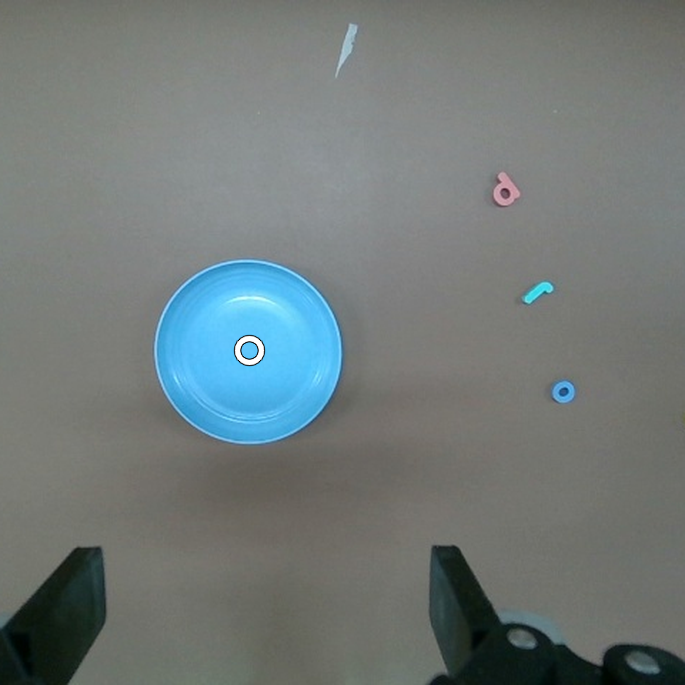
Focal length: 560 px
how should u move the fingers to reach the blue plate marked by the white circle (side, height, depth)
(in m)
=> The blue plate marked by the white circle is 0.051 metres to the left, 0.022 metres up and 0.445 metres forward.
